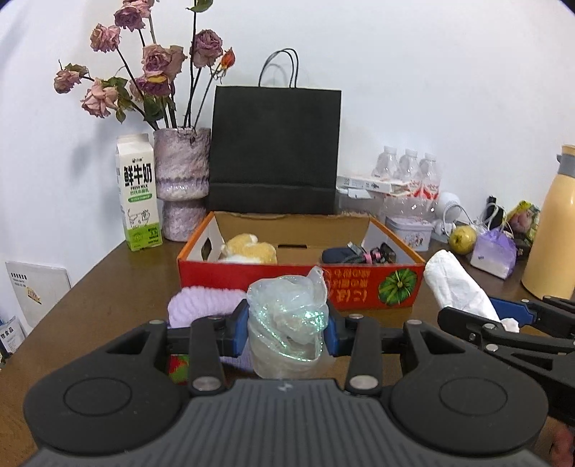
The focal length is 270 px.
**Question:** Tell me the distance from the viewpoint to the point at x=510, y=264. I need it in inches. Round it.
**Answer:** That's 17 inches.

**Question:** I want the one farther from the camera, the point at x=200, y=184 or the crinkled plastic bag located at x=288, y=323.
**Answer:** The point at x=200, y=184 lies farther out.

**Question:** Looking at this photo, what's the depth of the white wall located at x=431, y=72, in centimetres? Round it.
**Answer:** About 55 centimetres.

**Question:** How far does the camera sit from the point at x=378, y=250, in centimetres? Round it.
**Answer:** I'd say 42 centimetres.

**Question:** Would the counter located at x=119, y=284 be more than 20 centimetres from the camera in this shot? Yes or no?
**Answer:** Yes.

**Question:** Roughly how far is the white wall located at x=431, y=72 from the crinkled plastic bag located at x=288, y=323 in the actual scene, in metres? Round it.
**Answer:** 0.76 metres or so.

